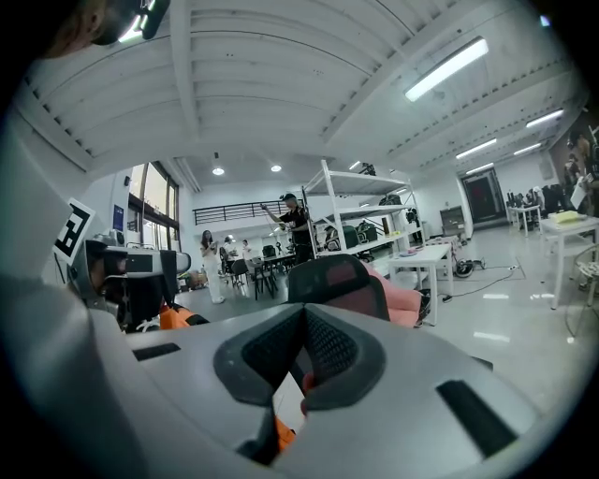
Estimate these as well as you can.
Query: Looking at this photo, is pixel (182, 203) or pixel (226, 130) farther from where the picture was taken?
Result: Pixel (182, 203).
Query: Tell me how far into the scene pixel (188, 242) sits, measured from the camera.
Result: 5.30 metres.
Query: Of the two, pixel (315, 152) and pixel (277, 104), which one is farther back?
Result: Pixel (315, 152).
Query: In terms of depth, which comes first from the camera: pixel (372, 155) or pixel (235, 190)?
Result: Pixel (372, 155).
